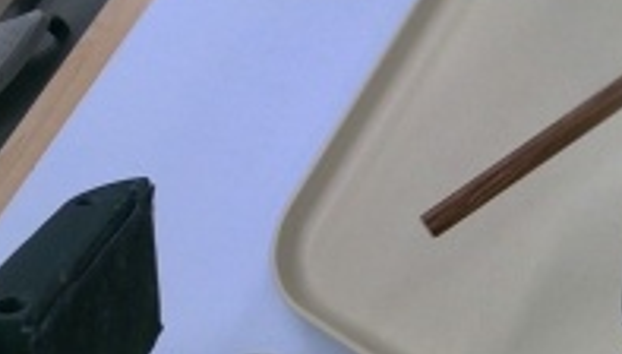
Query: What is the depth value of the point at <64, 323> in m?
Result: Looks like 0.07 m.
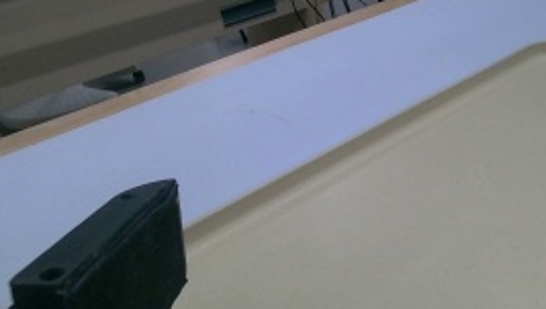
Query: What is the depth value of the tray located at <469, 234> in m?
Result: Looks like 0.21 m.
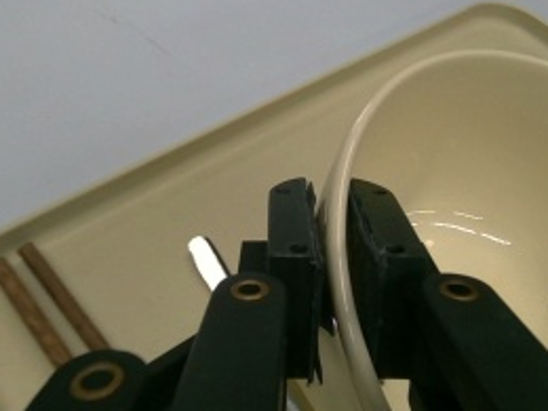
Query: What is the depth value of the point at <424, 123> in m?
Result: Looks like 0.12 m.
